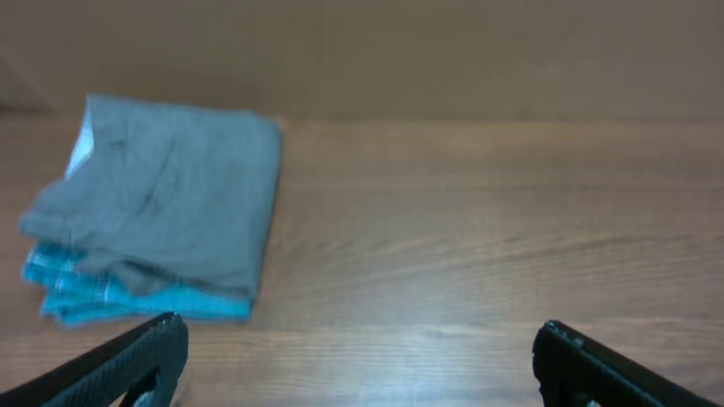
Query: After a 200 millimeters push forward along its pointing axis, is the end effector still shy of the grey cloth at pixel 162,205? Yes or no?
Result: yes
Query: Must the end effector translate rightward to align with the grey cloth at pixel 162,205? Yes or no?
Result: no
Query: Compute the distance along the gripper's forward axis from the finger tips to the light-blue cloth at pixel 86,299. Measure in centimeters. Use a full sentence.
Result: Projected onto the approach axis, the distance from the fingertips to the light-blue cloth at pixel 86,299 comes to 23.6 centimeters.
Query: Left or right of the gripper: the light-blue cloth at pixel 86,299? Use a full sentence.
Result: In the photo, the light-blue cloth at pixel 86,299 is found to the left of the gripper.
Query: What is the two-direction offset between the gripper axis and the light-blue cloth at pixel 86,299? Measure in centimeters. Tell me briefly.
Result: Move 29.9 centimeters left and 19.2 centimeters down.
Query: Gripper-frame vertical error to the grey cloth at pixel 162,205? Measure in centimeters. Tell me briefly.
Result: The gripper should go 11.3 centimeters down.
